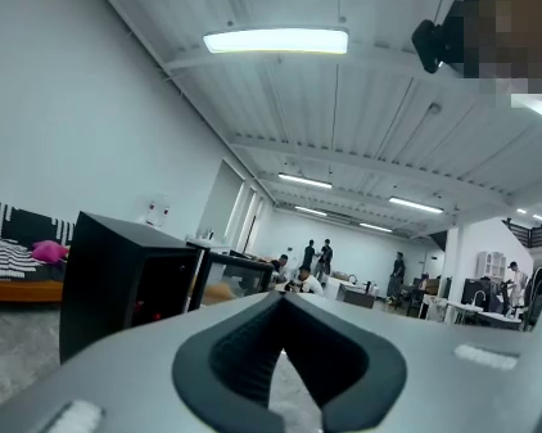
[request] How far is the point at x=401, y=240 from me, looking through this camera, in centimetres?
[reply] I'd say 476.8 centimetres.
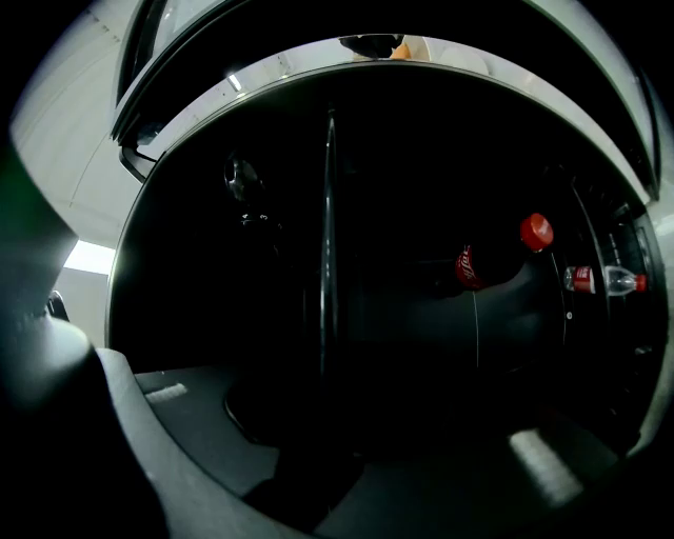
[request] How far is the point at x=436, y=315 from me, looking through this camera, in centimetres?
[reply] I'd say 25.0 centimetres.
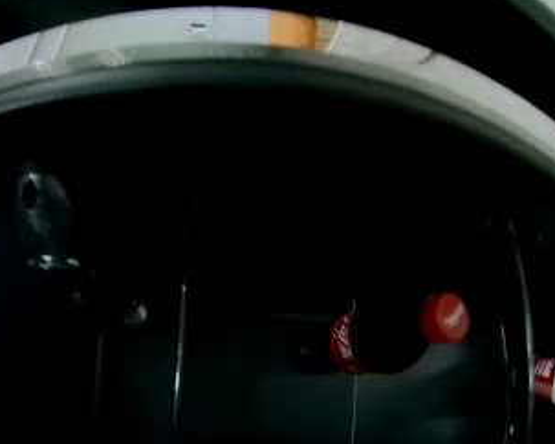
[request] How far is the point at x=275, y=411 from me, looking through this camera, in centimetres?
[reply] I'd say 29.1 centimetres.
